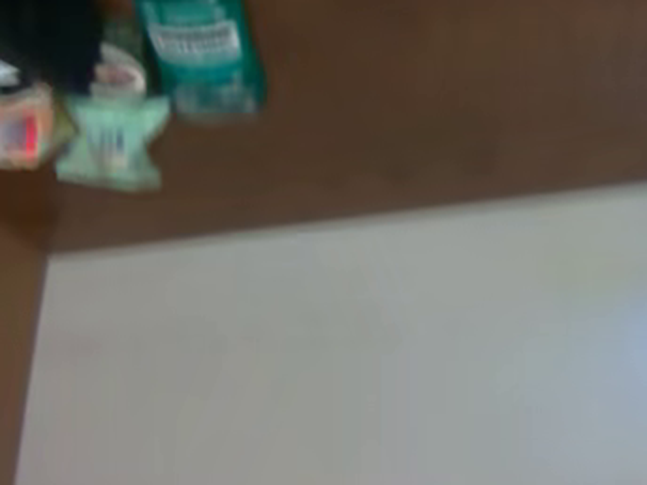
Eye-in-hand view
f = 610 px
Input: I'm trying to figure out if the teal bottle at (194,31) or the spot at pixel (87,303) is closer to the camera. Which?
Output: The teal bottle at (194,31)
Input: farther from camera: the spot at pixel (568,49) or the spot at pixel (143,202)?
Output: The spot at pixel (143,202)
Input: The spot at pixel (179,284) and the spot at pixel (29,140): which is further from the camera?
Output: The spot at pixel (179,284)
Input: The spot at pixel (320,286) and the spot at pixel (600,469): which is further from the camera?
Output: The spot at pixel (320,286)
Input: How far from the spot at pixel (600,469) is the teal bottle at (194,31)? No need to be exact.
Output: About 497mm
